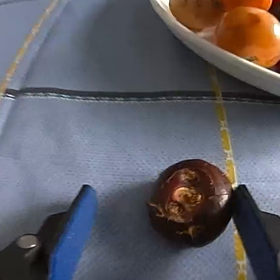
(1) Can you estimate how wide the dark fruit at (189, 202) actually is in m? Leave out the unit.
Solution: 0.04
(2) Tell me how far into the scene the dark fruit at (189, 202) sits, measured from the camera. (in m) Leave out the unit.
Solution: 0.11
